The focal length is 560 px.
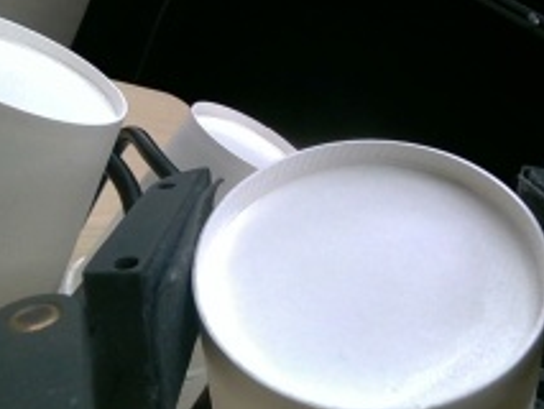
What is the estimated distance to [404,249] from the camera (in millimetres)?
86

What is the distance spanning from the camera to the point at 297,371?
0.074m

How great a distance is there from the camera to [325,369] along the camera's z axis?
7.4cm

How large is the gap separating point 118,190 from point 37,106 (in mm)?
45

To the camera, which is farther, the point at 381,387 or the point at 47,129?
the point at 47,129

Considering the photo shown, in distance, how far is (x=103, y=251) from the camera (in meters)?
0.077

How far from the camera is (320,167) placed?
0.324 feet

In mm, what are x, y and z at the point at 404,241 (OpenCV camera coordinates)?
(21, 6, 87)

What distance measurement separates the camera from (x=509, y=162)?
109.8 centimetres

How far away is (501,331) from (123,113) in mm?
106

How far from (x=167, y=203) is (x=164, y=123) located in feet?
1.764

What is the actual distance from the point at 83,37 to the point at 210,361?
1527 millimetres

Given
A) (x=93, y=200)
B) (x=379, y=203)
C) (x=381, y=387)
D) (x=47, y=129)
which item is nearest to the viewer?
(x=381, y=387)

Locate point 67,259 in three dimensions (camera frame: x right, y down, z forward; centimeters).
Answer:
(-5.5, 1.5, 15.5)

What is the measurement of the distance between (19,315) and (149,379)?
18 mm

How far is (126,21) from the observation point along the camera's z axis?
149.4cm

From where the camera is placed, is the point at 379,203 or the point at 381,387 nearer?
the point at 381,387

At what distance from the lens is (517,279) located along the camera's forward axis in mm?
79

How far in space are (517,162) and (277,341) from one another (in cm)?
113.3

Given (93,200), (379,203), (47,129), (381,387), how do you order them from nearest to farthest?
(381,387), (379,203), (47,129), (93,200)

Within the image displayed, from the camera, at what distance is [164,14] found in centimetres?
151.2

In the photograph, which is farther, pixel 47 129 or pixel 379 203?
pixel 47 129

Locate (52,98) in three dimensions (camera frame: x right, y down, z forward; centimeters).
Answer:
(-5.0, -2.5, 13.1)
